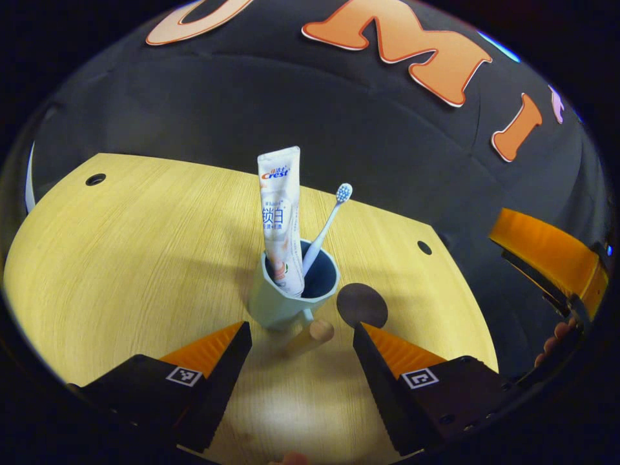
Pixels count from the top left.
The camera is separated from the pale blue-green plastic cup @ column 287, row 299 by 6.0 in.
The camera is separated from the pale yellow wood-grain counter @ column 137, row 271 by 7.6 in.
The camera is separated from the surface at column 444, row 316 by 12.8 in.
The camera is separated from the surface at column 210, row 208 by 13.1 in.
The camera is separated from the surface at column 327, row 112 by 13.7 in.
